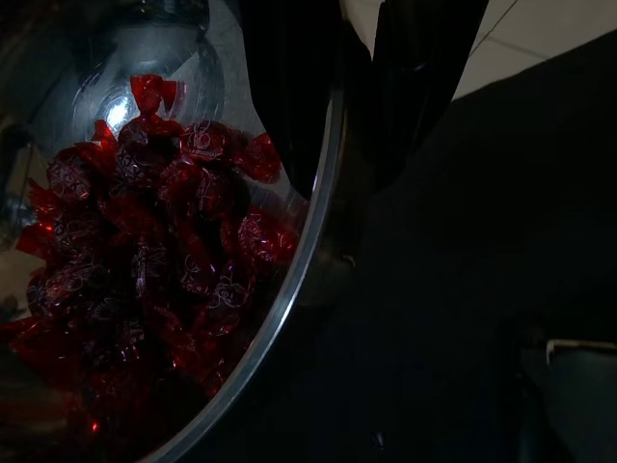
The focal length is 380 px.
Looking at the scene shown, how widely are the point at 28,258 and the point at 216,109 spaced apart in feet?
0.368

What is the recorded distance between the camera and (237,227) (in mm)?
128

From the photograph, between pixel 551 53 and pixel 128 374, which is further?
pixel 551 53

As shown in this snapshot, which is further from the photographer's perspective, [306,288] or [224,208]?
[224,208]

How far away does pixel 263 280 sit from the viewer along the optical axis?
0.117 meters

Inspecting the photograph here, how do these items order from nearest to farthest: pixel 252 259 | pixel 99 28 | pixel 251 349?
1. pixel 251 349
2. pixel 252 259
3. pixel 99 28

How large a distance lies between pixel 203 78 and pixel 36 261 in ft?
0.371

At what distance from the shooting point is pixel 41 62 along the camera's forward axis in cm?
17.1

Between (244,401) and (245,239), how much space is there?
5.7cm

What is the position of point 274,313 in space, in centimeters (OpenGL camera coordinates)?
(-0.6, -1.4, -7.0)

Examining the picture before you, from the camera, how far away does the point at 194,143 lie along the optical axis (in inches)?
5.35

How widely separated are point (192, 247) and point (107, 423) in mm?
70

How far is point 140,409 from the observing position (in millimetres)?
131

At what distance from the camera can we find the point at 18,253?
0.569ft

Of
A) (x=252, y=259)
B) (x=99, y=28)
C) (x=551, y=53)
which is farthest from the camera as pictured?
(x=551, y=53)

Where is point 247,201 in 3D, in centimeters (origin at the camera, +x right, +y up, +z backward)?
(-2.1, 1.3, -13.2)

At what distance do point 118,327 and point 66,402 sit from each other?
0.038 meters

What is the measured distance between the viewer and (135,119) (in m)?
0.160

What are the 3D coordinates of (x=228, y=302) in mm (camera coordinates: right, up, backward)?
(-26, -21, -122)

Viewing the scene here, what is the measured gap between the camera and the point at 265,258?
0.118 m

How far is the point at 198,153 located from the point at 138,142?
0.034 m

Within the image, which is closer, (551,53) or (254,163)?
(254,163)

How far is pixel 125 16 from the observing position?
15.9 cm
